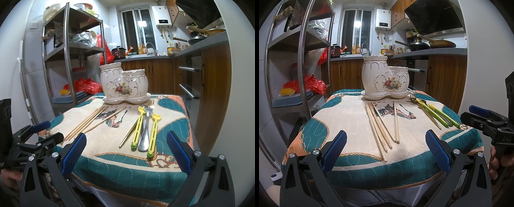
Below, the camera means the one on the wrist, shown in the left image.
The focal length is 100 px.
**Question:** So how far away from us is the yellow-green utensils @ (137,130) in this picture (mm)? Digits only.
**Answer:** 198

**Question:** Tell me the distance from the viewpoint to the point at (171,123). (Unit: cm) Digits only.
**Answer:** 21.4

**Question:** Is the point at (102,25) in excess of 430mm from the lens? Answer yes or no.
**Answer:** Yes.

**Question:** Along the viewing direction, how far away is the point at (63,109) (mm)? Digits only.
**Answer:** 817

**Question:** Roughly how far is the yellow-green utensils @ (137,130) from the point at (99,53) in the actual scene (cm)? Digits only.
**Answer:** 109.6

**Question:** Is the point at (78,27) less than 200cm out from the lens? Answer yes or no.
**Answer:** Yes.

